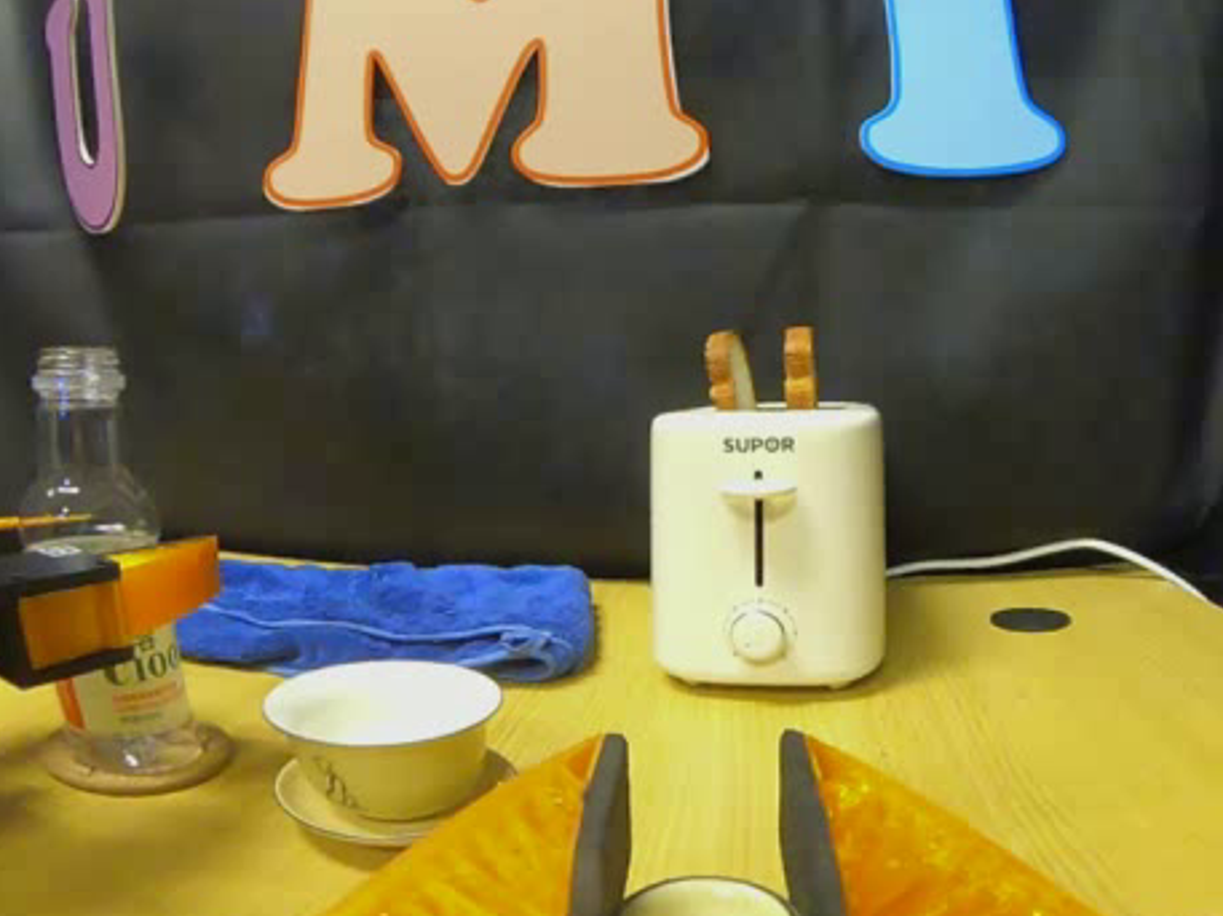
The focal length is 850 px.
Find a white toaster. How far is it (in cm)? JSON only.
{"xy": [766, 472], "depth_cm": 43.1}
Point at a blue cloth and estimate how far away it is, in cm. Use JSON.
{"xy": [301, 614], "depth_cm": 49.1}
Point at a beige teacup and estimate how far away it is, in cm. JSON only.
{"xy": [384, 721], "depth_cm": 28.2}
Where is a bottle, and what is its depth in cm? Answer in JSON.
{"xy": [135, 727], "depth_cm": 26.8}
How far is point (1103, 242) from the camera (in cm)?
61.6
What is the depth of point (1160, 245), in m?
0.608
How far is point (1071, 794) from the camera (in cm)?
28.9
